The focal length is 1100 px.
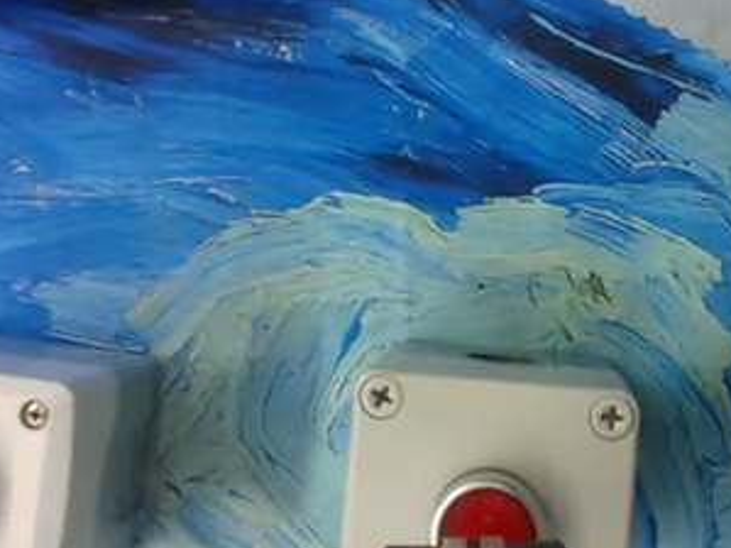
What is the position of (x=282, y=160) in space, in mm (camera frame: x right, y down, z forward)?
(-27, -38, 370)

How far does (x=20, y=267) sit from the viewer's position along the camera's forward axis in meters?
0.38

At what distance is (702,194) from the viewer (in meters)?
0.35

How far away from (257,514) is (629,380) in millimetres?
131

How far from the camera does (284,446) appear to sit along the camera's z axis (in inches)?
14.68

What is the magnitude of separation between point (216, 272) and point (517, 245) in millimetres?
100

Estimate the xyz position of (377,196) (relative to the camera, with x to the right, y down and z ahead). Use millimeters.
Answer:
(4, -25, 366)

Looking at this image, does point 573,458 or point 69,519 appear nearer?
point 573,458

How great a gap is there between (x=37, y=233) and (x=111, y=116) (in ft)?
0.15

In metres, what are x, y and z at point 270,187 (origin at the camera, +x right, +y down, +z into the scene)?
(-0.031, -0.029, 0.371)

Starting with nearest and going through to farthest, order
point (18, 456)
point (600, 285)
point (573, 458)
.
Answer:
point (573, 458) < point (18, 456) < point (600, 285)

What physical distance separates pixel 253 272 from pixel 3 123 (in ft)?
0.31

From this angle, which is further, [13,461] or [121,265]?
[121,265]

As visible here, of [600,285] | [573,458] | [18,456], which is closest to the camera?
[573,458]

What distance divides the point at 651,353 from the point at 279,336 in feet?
0.40

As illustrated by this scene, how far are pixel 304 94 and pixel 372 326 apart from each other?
80 mm

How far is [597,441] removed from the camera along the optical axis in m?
0.28

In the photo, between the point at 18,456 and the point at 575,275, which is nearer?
the point at 18,456

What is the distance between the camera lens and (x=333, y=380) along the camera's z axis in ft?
1.21

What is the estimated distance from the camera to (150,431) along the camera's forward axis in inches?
14.80

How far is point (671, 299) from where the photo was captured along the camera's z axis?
0.35 m

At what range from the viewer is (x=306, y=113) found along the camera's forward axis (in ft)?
1.21

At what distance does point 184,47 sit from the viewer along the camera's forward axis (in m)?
0.37
